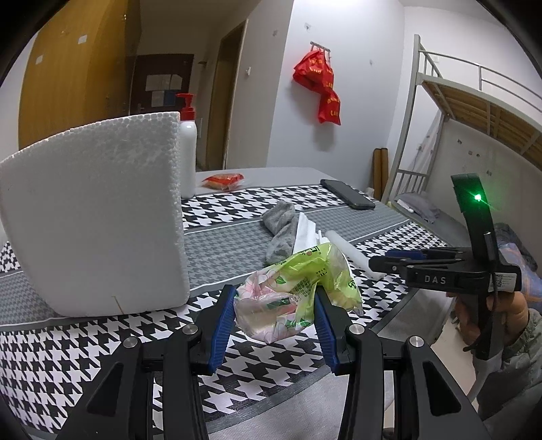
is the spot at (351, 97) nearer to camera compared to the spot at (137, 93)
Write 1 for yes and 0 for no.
1
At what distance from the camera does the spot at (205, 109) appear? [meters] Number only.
2.504
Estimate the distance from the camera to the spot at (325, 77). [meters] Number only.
1.125
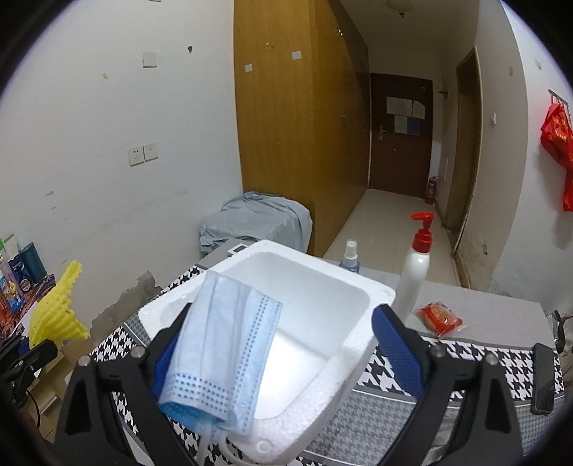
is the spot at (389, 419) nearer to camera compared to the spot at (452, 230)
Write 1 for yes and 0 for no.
1
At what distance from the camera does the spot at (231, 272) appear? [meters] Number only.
0.229
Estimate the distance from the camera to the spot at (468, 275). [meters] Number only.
1.280
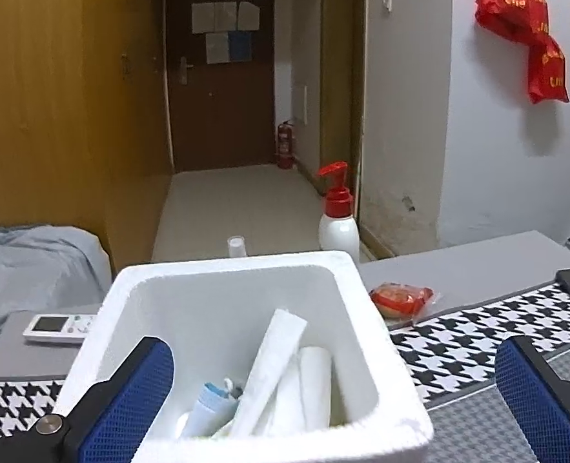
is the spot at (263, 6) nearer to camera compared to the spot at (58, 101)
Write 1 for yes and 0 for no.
0
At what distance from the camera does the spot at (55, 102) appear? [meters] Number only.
1.148
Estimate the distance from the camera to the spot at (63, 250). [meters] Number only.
1.186
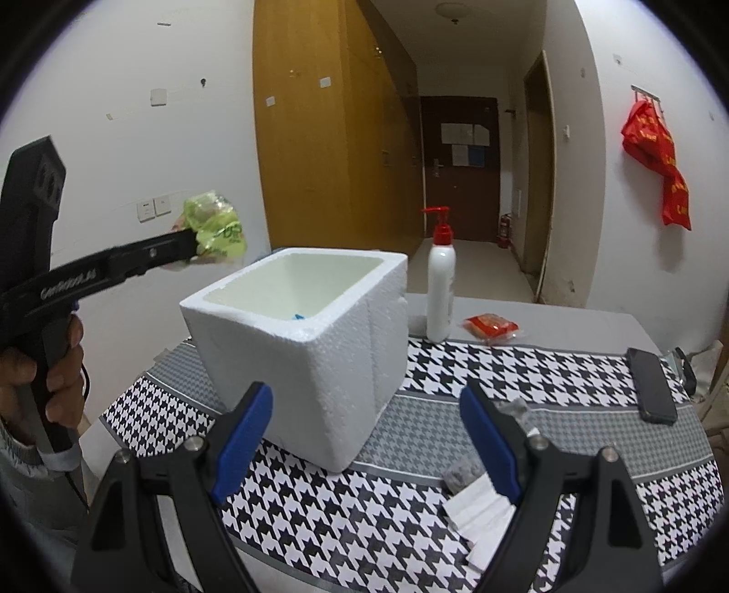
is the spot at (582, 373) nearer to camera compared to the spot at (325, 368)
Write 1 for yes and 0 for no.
0
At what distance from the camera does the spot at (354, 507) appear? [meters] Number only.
0.205
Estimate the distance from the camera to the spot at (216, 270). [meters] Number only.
1.292
